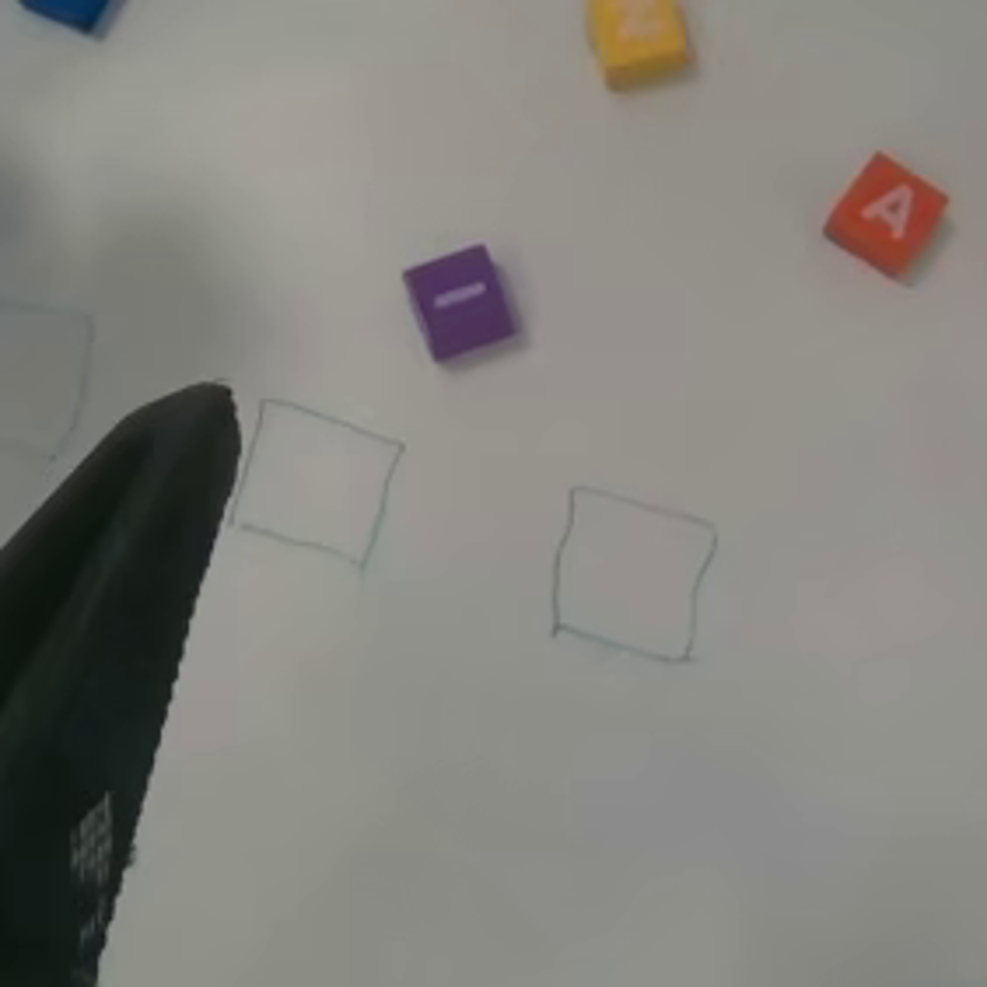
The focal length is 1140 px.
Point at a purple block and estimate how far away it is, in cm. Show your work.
Position in the image: (460, 299)
Edge pixels: (445, 256), (476, 349)
Size in the image = √((476 - 445)² + (349 - 256)²) = 98 px
True size ≈ 3.3 cm
Distance = focal length · true size / size in the image = 1140 · 3.3 / 98 = 38.4 cm
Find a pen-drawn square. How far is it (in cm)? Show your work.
Position in the image: (631, 544)
Edge pixels: (614, 645), (649, 506)
Size in the image = √((649 - 614)² + (645 - 506)²) = 143 px
True size ≈ 4.8 cm
Distance = focal length · true size / size in the image = 1140 · 4.8 / 143 = 38.3 cm
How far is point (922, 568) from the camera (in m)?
0.378
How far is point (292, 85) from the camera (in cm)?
41.0
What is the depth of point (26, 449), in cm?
38.9
